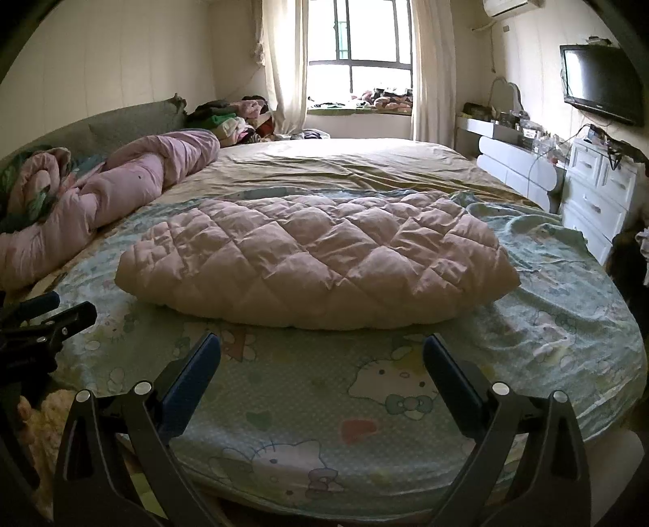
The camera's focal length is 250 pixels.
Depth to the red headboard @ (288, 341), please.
The camera can't see the red headboard from here.
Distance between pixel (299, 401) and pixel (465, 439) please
~7.0 in.
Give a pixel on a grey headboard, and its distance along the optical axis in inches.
(134, 121), 48.5 in
